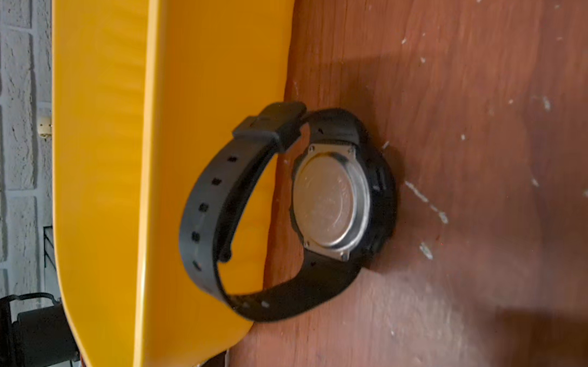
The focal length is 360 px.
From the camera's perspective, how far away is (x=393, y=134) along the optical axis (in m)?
0.12

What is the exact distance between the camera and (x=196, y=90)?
4.31 inches

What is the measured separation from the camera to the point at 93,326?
0.618 ft

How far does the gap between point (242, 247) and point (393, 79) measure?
0.280 ft

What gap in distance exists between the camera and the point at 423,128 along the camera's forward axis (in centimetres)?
10.9

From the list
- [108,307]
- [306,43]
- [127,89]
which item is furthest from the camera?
[127,89]

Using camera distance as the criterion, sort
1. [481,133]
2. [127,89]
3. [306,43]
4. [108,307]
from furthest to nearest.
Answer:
[127,89] → [108,307] → [306,43] → [481,133]

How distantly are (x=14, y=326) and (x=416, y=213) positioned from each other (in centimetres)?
44.9

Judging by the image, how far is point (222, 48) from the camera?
11.7 centimetres

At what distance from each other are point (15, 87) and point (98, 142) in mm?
541

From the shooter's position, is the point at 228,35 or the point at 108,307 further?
the point at 108,307

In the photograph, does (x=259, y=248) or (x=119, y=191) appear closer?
(x=259, y=248)

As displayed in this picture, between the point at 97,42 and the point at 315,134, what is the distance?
0.558 feet

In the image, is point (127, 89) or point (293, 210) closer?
point (293, 210)

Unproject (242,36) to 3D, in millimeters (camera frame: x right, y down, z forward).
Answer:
(-17, -46, 124)

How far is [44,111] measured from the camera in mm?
654

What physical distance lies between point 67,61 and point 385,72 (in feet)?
0.63

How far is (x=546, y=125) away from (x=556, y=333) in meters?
0.05

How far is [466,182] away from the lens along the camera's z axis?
100 mm

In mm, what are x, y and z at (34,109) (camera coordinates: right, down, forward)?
(-444, -117, 644)

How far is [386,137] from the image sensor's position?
0.388 ft

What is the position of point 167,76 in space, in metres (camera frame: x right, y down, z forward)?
(-0.034, -0.027, 0.100)

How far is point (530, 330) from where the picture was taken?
0.289 ft
